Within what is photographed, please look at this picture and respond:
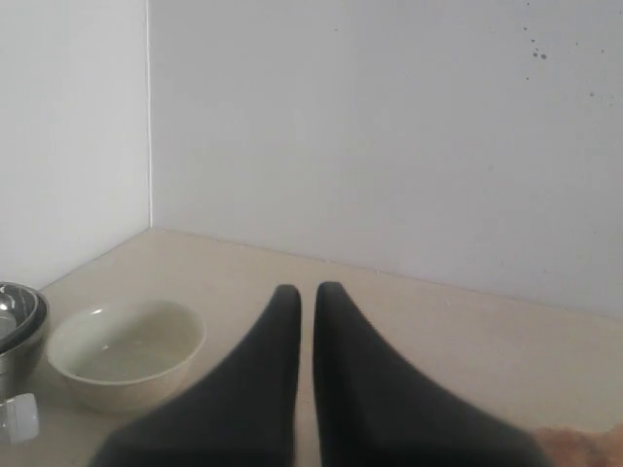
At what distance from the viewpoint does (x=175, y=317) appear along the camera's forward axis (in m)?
0.48

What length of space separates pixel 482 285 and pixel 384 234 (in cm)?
15.4

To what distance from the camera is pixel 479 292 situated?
68.7 centimetres

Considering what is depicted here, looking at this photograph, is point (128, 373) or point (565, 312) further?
point (565, 312)

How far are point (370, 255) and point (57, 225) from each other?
42.3cm

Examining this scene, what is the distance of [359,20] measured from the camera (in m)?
0.62

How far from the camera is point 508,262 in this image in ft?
2.18

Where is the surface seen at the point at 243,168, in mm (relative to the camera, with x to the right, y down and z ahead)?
(-99, -65, 723)

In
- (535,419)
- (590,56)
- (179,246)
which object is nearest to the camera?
(535,419)

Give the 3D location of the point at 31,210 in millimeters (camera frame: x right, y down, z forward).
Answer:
(-323, -1, 563)

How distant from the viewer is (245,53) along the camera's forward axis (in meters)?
0.67

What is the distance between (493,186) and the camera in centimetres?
63.7

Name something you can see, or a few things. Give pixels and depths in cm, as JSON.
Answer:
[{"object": "empty cream bowl", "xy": [128, 351], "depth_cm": 47.1}]

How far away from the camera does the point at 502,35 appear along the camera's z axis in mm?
583

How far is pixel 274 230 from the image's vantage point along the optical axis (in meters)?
0.74

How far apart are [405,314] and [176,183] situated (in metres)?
0.41

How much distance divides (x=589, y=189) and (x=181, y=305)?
51.2 centimetres

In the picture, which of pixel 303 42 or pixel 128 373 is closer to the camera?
pixel 128 373
